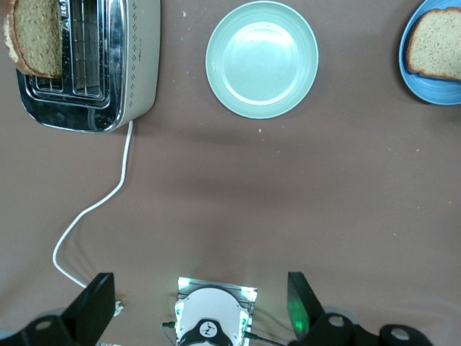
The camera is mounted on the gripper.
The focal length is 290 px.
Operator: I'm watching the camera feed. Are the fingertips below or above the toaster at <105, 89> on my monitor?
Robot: The fingertips appear below the toaster at <105, 89> in the shot.
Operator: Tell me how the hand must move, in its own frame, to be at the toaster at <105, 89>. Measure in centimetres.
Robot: To get to the toaster at <105, 89>: 14.7 centimetres to the left, 14.6 centimetres up and 24.6 centimetres forward.
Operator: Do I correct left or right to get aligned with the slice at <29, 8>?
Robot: Looks like left.
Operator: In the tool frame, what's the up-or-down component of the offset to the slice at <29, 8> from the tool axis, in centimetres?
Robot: Nudge it 23.3 centimetres up.
